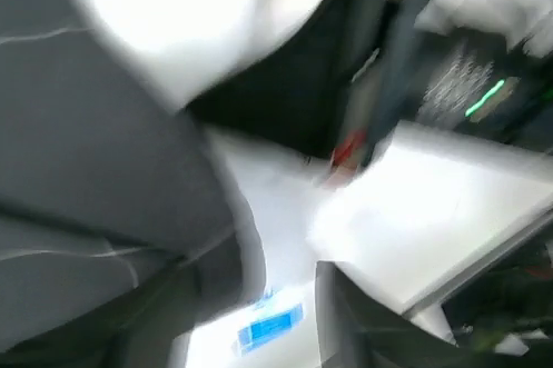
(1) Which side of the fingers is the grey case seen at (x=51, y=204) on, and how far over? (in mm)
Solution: 164 mm to the left
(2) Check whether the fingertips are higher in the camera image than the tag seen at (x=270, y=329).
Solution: Yes
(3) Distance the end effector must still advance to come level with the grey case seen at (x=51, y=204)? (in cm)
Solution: About 13.7 cm
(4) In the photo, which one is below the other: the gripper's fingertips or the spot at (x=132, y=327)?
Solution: The spot at (x=132, y=327)
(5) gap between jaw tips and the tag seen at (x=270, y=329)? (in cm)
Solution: About 30.5 cm
